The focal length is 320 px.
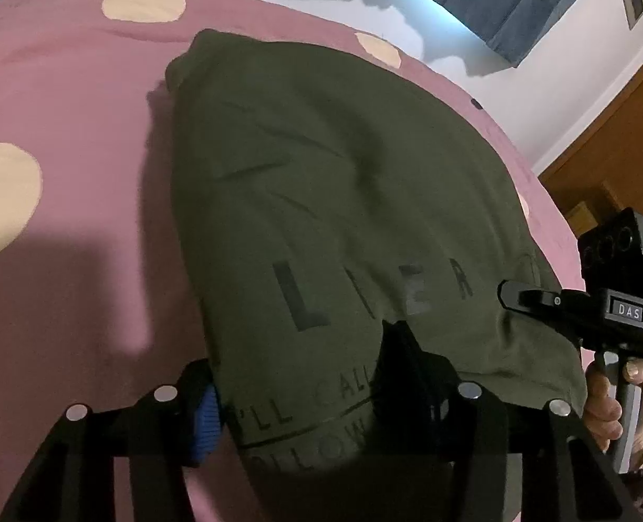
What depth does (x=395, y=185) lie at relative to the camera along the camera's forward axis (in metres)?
0.145

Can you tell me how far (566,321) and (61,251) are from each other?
0.968ft

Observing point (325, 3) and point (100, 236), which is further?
point (325, 3)

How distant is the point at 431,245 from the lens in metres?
0.140

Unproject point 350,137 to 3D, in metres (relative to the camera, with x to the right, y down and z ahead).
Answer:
(0.014, -0.061, 0.152)

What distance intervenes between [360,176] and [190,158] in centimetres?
7.6

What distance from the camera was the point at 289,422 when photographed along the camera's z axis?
83 mm

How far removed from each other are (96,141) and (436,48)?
36.29 inches

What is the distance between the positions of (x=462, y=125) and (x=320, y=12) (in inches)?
22.71

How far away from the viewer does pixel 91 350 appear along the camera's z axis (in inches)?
4.40

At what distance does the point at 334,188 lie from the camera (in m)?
0.134

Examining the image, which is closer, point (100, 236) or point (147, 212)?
point (100, 236)

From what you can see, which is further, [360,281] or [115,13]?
[115,13]

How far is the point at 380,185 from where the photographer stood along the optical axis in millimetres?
142

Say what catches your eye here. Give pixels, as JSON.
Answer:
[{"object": "pink spotted cover", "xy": [51, 107]}]

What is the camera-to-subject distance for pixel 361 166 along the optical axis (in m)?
0.146

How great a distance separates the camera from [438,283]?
0.133 m

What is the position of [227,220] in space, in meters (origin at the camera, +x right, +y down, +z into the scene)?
(-0.033, -0.014, 0.108)
